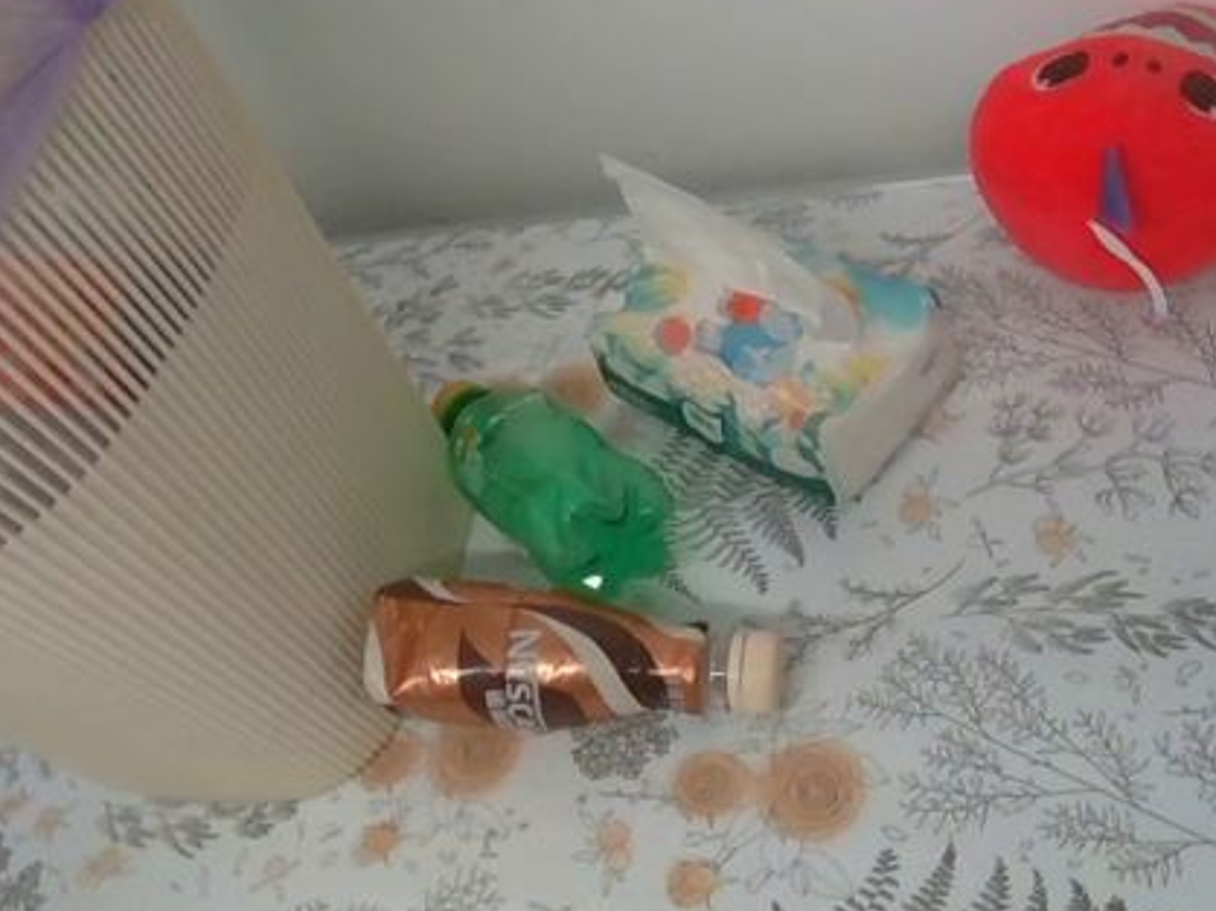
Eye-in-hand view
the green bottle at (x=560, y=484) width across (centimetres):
6
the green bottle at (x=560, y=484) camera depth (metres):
0.48
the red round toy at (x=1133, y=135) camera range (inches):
17
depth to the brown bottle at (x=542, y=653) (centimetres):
43
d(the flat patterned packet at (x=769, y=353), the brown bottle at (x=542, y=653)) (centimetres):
15
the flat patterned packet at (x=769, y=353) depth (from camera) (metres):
0.47
